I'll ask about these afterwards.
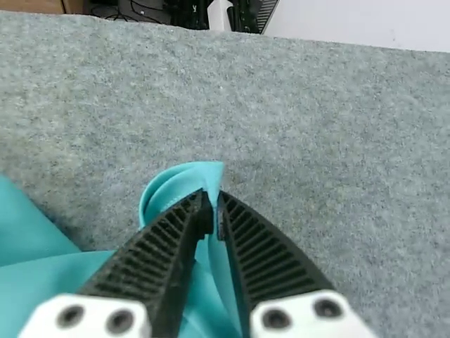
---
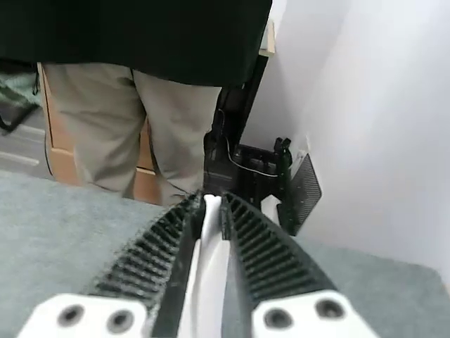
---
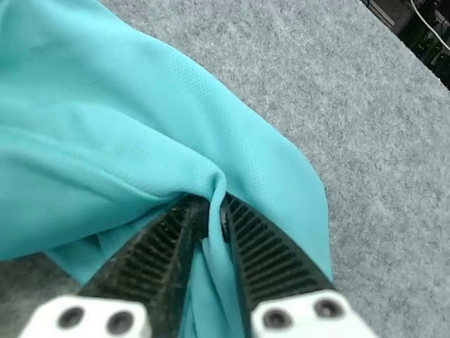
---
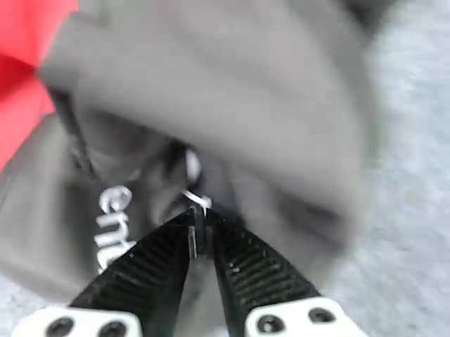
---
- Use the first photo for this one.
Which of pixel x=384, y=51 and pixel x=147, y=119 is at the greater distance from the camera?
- pixel x=384, y=51
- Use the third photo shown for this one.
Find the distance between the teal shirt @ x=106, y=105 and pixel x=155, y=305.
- about 9.3cm
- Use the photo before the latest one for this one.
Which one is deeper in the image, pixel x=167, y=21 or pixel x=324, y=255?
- pixel x=167, y=21
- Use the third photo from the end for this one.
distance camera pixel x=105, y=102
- about 68.8cm
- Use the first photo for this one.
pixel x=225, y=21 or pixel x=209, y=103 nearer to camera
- pixel x=209, y=103
